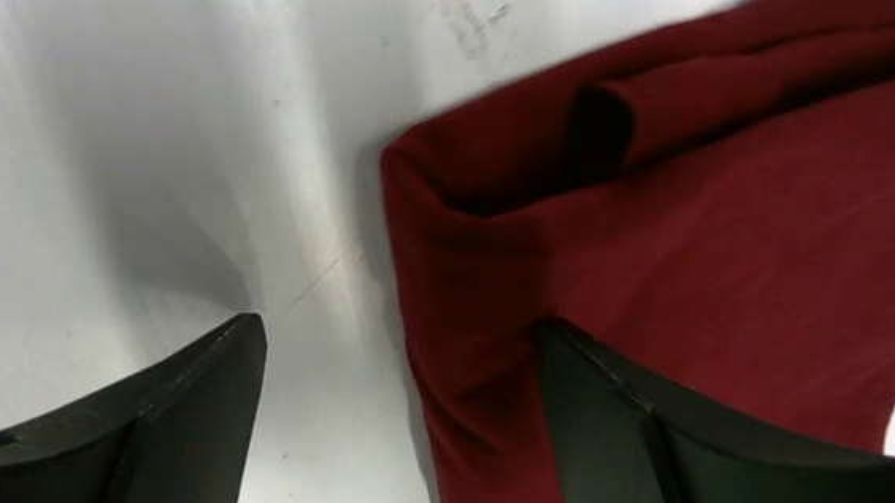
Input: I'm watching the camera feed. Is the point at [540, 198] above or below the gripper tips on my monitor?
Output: The point at [540, 198] appears above the gripper tips in the image.
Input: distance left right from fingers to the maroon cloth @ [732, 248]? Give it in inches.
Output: With respect to the gripper tips, the lateral displacement of the maroon cloth @ [732, 248] is 3 inches to the right.
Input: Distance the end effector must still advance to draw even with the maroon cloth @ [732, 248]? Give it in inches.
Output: The remaining forward travel before the fingers are even with the maroon cloth @ [732, 248] is 1 inch.
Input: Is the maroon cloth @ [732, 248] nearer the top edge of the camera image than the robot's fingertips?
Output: Yes.
